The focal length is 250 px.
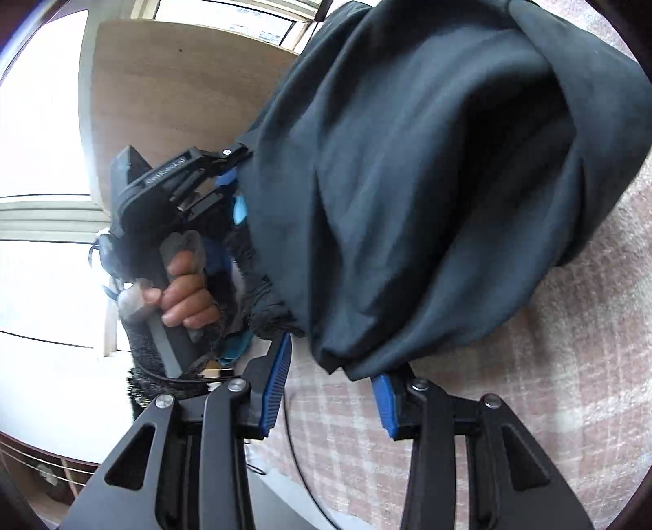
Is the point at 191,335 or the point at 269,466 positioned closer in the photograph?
the point at 191,335

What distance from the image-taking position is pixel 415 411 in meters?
0.068

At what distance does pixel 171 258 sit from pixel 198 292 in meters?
0.032

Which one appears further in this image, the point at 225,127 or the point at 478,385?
the point at 225,127

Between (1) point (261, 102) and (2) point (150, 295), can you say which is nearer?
(2) point (150, 295)

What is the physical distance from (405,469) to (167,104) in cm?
60.5

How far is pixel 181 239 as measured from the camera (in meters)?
0.164

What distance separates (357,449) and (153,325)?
0.619 feet

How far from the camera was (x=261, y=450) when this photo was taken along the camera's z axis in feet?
1.239

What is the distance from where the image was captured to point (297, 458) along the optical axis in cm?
25.5

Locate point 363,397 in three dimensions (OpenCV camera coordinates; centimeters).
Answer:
(2.7, 9.5, 17.0)

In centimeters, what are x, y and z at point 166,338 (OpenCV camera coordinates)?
(-11.6, 4.9, 14.8)

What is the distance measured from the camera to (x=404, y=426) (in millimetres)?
63

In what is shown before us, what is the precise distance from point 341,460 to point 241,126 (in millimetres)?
520

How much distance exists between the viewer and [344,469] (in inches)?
7.00

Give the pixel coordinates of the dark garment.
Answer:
[427, 183]

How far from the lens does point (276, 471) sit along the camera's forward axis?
0.319 meters

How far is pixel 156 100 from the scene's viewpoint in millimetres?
303
